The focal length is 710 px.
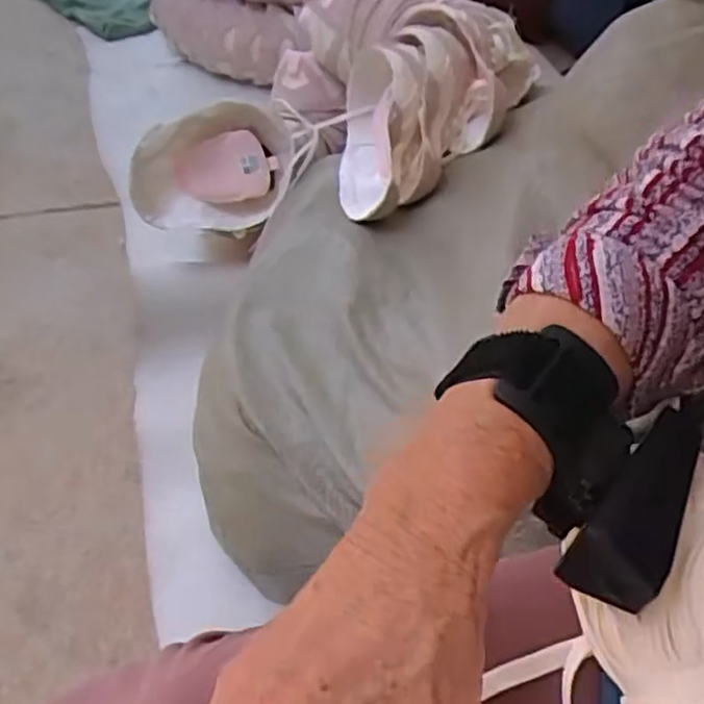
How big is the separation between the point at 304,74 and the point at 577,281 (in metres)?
0.91

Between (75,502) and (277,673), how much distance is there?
0.67 meters

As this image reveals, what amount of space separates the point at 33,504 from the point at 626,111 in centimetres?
72.6

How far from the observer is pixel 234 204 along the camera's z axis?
0.92 m

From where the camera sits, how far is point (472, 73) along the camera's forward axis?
0.81 metres

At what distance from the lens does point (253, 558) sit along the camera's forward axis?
622mm

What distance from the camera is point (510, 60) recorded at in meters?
0.87

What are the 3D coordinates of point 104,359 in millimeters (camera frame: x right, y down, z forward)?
(-324, 10, 931)

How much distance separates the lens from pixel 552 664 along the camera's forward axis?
28.9 centimetres

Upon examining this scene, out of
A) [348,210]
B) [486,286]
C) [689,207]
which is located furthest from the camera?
[348,210]

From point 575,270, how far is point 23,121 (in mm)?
1454

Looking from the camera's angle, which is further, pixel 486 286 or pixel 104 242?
pixel 104 242

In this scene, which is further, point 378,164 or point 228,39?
point 228,39

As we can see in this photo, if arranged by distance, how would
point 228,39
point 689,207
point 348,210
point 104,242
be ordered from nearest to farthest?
point 689,207 < point 348,210 < point 104,242 < point 228,39

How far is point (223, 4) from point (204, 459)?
41.92 inches

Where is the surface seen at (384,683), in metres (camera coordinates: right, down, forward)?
(0.009, 0.090, 0.193)

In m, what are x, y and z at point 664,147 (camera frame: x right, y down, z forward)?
(0.116, -0.076, 0.264)

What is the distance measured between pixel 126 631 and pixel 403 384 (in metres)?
0.36

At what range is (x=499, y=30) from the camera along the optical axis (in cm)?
84.3

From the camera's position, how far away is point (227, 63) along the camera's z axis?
1423mm

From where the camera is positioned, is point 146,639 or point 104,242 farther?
point 104,242

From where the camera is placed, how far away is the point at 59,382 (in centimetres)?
91.6

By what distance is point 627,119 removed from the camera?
1.943 feet
